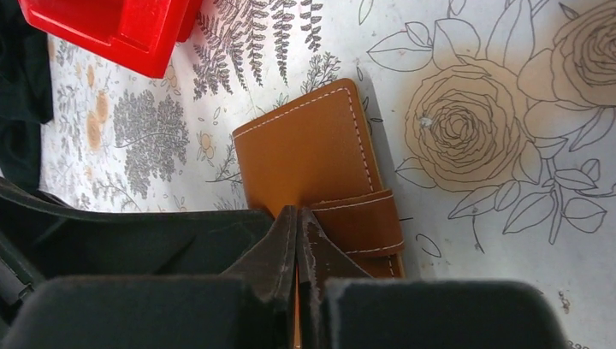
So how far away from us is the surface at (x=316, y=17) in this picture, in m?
0.15 m
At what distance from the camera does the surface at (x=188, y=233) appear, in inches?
6 in
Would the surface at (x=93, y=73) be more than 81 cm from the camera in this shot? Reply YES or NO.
NO
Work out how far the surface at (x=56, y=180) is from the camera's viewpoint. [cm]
50 cm
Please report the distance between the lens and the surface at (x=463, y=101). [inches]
5 in
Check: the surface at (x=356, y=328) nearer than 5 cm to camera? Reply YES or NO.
YES
